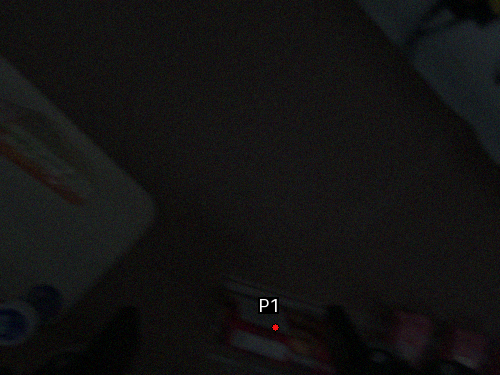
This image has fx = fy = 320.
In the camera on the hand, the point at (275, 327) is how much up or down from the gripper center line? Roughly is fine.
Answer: down: 6 inches
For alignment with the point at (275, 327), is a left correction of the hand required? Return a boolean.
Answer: false
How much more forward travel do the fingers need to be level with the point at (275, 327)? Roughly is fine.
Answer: 10 inches
